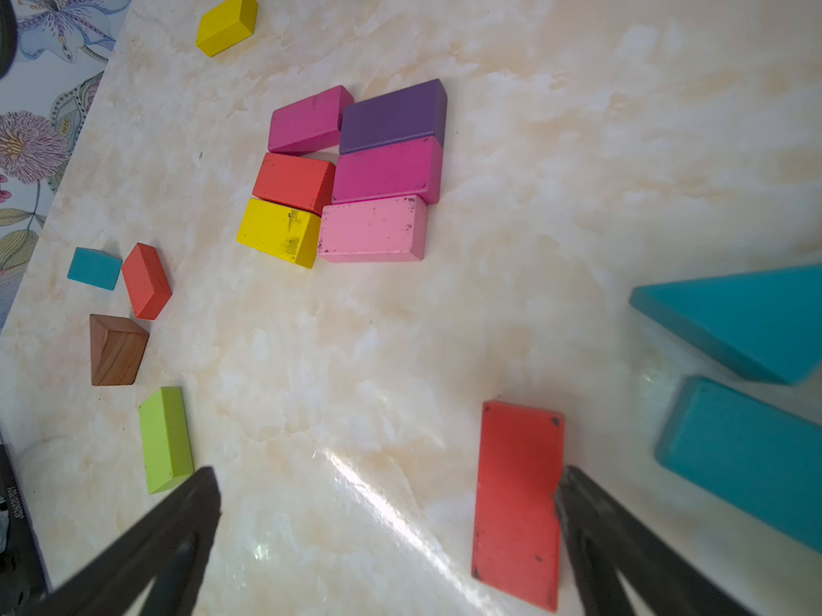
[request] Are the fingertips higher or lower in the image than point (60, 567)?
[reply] Higher.
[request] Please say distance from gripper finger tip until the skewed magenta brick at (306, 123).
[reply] ~20.5cm.
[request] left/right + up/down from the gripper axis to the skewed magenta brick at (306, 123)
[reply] 5.3cm to the left and 8.0cm up.
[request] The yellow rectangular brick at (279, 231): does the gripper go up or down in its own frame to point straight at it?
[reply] Up.
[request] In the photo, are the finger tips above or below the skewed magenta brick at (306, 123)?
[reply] Below.
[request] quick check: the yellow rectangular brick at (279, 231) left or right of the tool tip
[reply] Left.
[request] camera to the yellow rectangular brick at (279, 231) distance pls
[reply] ~21.6cm.
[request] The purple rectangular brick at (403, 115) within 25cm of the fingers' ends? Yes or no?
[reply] Yes.
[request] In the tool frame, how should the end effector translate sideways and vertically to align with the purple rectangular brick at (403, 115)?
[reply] 0.7cm to the right and 8.5cm up.
